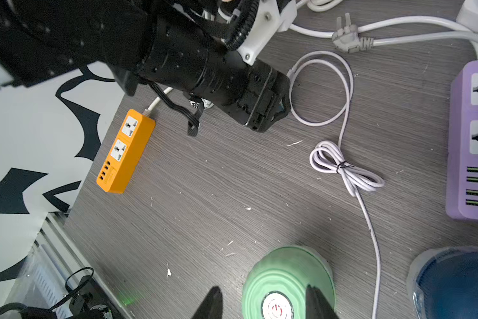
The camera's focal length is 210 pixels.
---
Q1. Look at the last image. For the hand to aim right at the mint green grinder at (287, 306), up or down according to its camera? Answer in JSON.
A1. {"result": "down"}

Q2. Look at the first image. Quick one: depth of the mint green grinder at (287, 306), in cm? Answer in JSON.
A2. {"result_cm": 18.1}

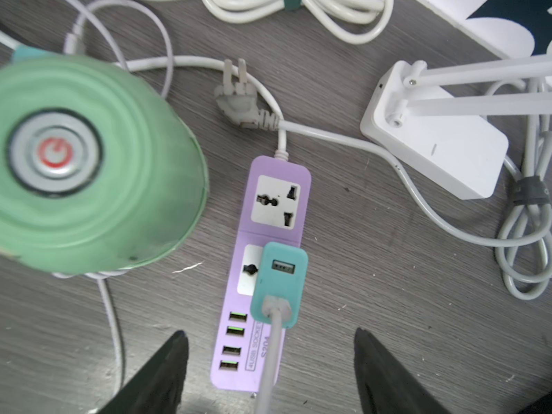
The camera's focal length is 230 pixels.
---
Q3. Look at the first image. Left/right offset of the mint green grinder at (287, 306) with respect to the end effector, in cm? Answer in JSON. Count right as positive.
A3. {"right_cm": 1.6}

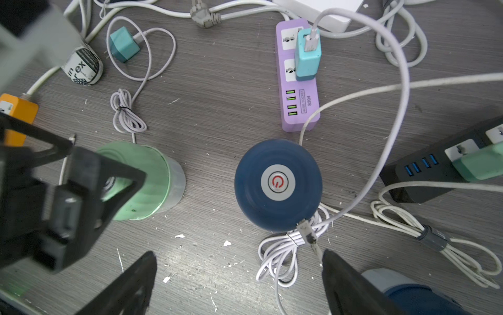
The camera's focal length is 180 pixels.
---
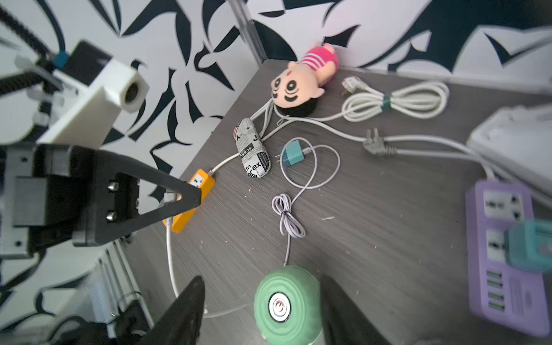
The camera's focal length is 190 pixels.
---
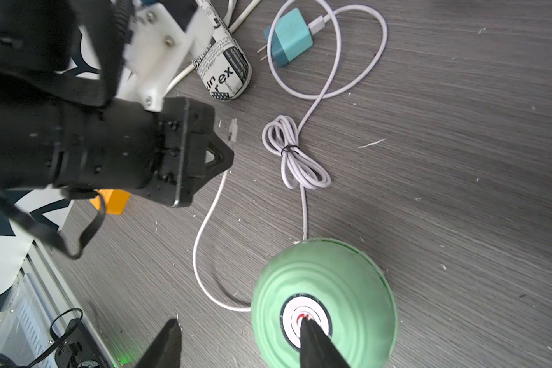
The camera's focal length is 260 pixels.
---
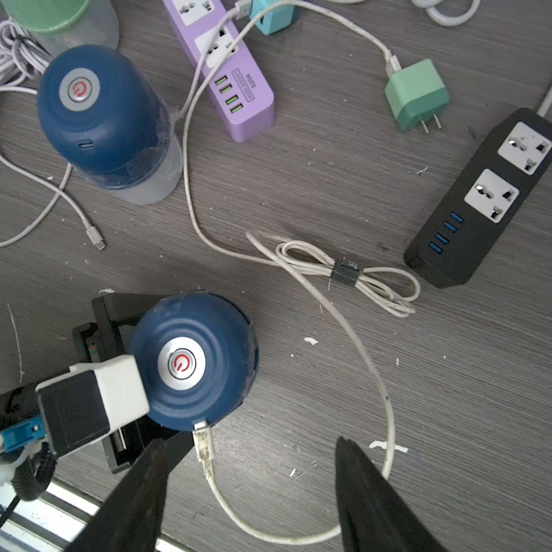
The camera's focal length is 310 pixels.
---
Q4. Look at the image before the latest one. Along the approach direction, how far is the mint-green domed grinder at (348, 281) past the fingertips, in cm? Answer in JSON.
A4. {"result_cm": 4.2}

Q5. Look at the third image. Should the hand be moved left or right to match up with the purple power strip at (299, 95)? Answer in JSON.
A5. {"result": "right"}

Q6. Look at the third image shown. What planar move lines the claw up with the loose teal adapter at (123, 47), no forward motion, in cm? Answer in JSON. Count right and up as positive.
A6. {"right_cm": -21.5, "up_cm": 11.3}

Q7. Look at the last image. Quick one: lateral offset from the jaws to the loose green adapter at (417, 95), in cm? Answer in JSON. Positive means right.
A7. {"right_cm": 14.6}

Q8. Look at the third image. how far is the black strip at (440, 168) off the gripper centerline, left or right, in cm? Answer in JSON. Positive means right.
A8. {"right_cm": 23.4}

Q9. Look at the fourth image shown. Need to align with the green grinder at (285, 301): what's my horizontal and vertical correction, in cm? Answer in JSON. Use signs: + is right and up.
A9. {"right_cm": 2.2, "up_cm": -13.8}

